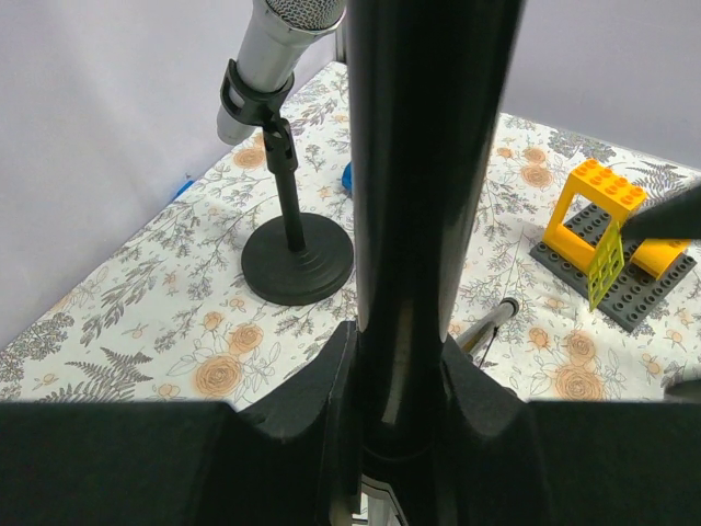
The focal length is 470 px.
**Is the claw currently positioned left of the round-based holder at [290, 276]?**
No

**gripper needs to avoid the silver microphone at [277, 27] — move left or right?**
Right

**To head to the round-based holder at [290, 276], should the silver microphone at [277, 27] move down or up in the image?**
Down

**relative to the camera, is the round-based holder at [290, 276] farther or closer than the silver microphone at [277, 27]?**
Farther

